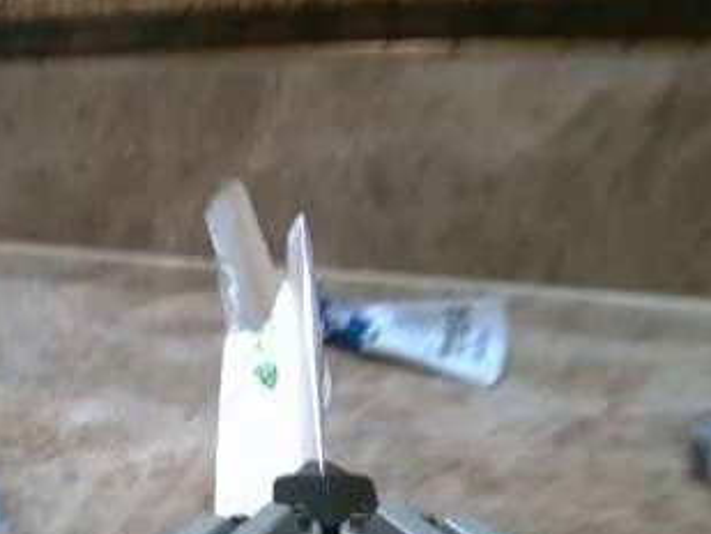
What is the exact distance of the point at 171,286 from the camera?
56.5 cm

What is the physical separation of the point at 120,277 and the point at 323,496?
0.44 meters

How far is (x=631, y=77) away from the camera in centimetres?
47.0

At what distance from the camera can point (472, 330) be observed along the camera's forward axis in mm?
469

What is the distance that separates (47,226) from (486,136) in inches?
14.67

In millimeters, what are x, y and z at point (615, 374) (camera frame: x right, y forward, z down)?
(145, 442, 45)

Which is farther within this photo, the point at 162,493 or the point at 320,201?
the point at 320,201

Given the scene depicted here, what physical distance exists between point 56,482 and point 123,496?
0.137 ft

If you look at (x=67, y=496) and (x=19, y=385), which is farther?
(x=19, y=385)

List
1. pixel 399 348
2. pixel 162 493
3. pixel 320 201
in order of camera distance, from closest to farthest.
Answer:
pixel 162 493 < pixel 399 348 < pixel 320 201

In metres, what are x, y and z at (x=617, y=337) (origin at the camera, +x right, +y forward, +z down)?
(0.157, 0.474, 0.032)

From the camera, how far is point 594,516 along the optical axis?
1.158 feet

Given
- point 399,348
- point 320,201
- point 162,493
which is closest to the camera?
point 162,493

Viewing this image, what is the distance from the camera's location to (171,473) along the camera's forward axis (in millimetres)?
385

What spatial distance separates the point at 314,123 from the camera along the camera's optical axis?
0.53 meters

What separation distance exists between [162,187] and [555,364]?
0.32 meters

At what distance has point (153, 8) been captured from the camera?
0.53 metres

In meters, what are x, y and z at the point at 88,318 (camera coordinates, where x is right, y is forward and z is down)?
(-0.196, 0.529, 0.028)

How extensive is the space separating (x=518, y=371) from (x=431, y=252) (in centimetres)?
11.1

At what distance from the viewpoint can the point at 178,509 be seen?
363mm

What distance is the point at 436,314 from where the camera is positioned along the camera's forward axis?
47.8 cm

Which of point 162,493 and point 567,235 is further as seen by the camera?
point 567,235

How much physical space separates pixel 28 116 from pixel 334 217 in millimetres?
262
